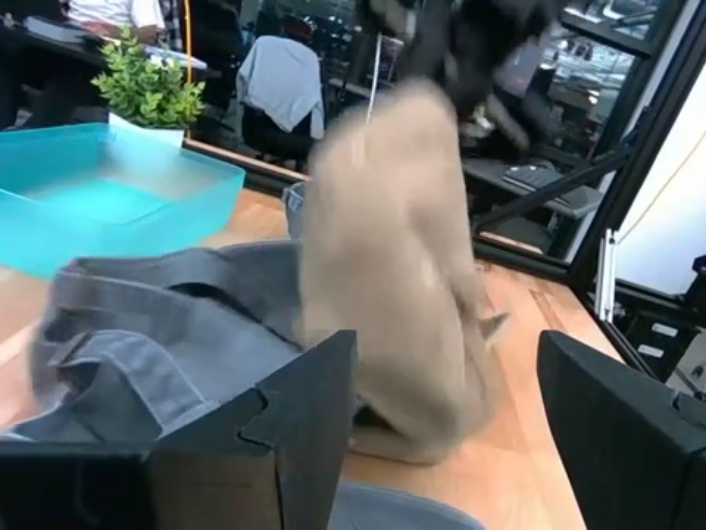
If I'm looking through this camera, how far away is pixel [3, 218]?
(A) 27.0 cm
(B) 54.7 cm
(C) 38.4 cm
(C) 38.4 cm
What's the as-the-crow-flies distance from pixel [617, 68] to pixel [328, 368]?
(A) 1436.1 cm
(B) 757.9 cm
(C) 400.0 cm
(C) 400.0 cm
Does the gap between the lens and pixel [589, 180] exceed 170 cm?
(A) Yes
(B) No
(B) No
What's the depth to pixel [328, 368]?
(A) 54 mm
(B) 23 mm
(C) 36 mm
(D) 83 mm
(D) 83 mm
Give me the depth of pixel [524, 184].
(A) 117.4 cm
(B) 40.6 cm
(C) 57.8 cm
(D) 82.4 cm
(A) 117.4 cm
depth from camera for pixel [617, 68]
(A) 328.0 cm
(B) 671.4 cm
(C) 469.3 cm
(A) 328.0 cm
